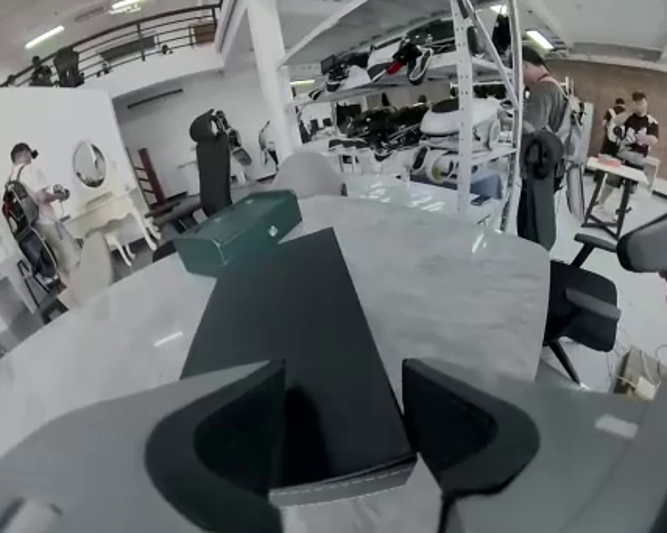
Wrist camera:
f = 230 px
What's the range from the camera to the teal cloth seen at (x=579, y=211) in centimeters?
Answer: not in frame
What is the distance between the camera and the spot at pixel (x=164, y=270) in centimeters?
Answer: 47.7
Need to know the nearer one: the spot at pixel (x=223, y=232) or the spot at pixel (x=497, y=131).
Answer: spot at pixel (x=223, y=232)
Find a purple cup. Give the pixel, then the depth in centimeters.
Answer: purple cup not visible
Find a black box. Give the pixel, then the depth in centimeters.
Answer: (x=293, y=338), 12.1 centimeters
